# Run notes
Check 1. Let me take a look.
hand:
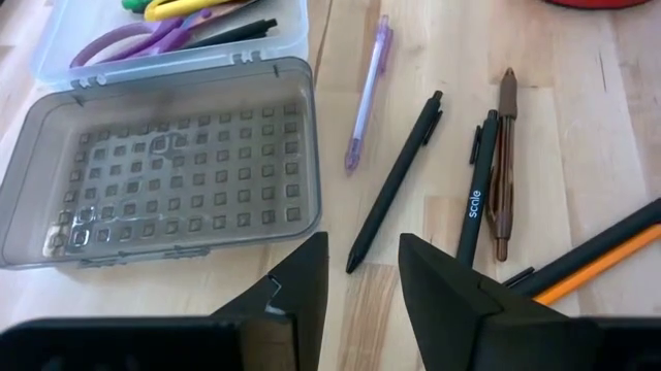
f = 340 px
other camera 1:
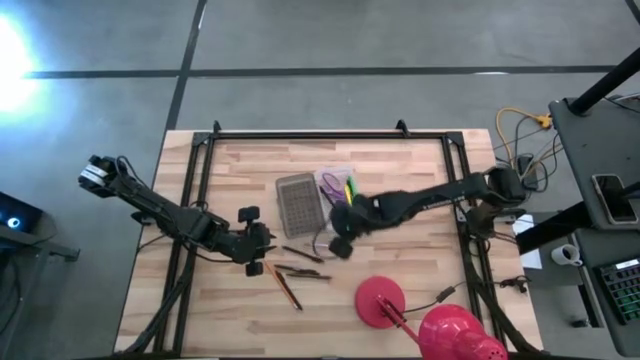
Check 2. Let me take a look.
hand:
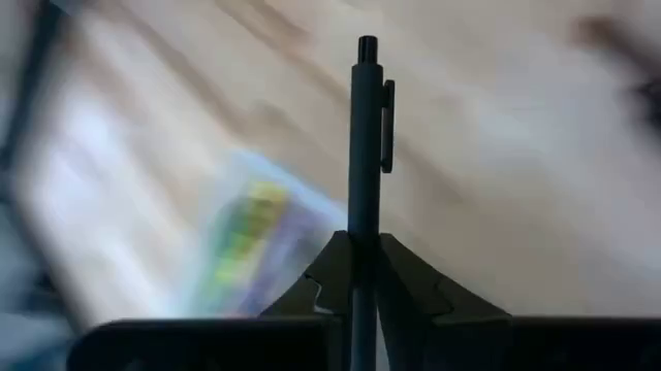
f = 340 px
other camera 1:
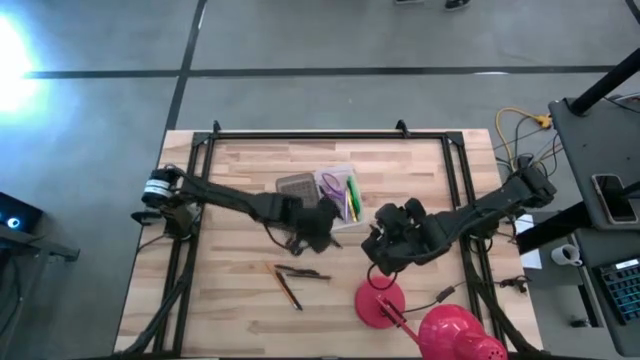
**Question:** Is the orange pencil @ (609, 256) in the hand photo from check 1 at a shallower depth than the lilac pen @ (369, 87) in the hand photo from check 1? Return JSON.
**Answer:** {"value": true}

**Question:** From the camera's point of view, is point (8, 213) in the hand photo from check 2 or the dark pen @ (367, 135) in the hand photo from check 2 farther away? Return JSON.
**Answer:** {"value": "point (8, 213) in the hand photo from check 2"}

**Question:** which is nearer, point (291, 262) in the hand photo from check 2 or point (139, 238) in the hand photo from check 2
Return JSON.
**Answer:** {"value": "point (291, 262) in the hand photo from check 2"}

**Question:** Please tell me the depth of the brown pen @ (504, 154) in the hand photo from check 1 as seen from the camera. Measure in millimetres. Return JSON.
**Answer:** {"value_mm": 219}

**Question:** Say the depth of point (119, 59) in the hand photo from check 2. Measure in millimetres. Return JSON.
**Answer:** {"value_mm": 328}

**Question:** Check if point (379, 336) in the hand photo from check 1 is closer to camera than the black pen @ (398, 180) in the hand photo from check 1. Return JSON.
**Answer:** {"value": true}

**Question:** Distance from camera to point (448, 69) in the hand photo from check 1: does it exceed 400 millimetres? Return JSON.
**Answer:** {"value": false}

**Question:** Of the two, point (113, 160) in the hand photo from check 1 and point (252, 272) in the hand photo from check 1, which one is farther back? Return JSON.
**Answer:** {"value": "point (113, 160) in the hand photo from check 1"}

